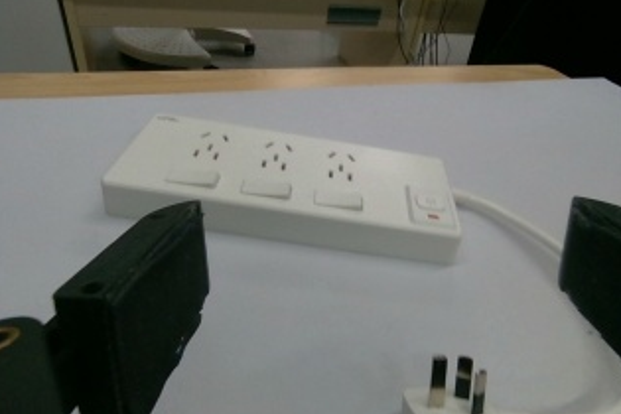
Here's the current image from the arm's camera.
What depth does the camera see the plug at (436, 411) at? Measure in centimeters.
It's 16.9 cm away.
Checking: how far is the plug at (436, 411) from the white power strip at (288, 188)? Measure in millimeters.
145 mm or so.
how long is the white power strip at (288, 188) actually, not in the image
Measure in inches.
That's around 8.3 in.
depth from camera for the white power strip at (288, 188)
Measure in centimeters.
Roughly 26.0 cm from the viewpoint.
